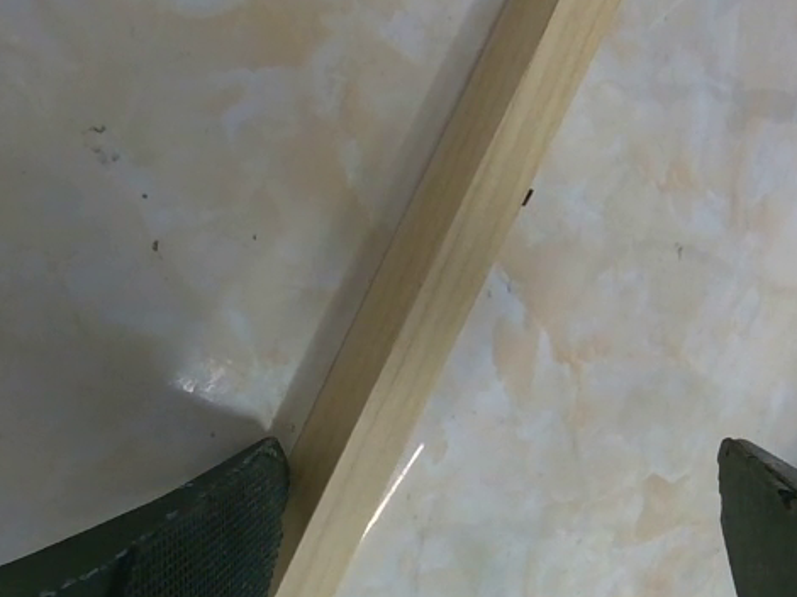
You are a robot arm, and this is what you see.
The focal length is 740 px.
How far ahead of the fingertips, along the approach axis, is the wood strip at pixel (558, 12)?
2.8 in forward.
Please say whether the wood strip at pixel (558, 12) lies to the right of the robot's hand. Answer yes or no.
yes
